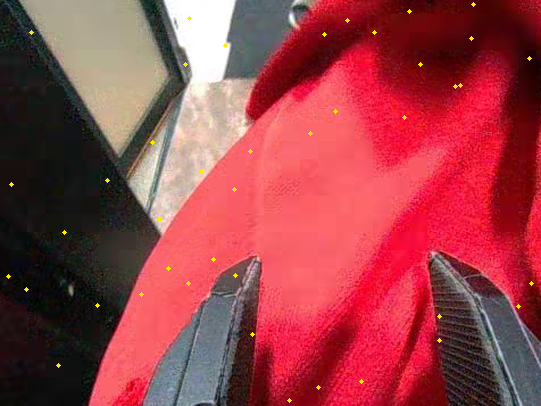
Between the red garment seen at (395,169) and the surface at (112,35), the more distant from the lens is the surface at (112,35).
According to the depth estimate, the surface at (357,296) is 10.8 cm from the camera.
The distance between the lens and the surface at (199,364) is 7.4 cm.
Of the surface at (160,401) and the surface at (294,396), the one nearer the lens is the surface at (160,401).
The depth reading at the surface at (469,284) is 8.9 cm.
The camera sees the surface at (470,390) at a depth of 8.0 cm.
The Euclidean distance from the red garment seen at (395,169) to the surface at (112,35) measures 82.7 cm.
